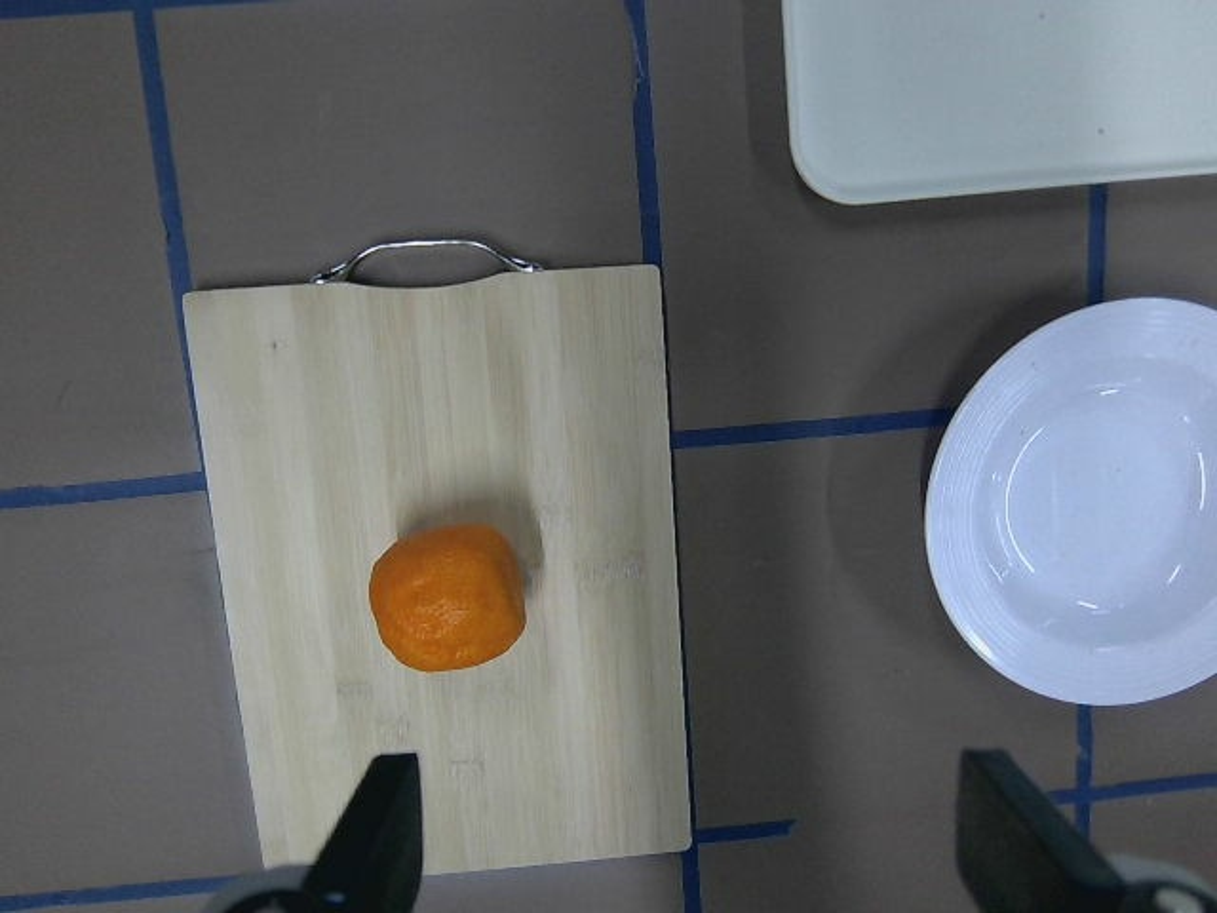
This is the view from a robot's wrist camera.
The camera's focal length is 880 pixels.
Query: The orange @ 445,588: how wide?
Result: Just about 7.1 cm.
